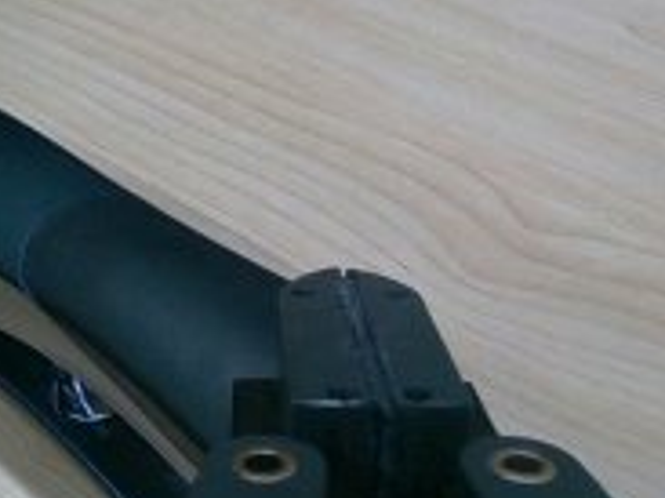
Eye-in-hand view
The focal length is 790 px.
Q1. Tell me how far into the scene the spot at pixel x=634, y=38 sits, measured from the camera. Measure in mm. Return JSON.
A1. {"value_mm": 298}

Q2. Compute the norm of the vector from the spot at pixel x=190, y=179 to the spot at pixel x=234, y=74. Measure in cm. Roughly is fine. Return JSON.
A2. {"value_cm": 6}

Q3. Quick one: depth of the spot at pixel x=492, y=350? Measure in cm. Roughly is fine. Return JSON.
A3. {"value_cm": 21}

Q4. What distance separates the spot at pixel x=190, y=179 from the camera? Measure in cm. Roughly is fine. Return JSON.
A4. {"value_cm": 26}

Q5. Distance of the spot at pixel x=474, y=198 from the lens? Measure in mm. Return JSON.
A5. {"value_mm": 247}

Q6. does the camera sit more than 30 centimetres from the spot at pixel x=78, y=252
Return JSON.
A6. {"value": false}

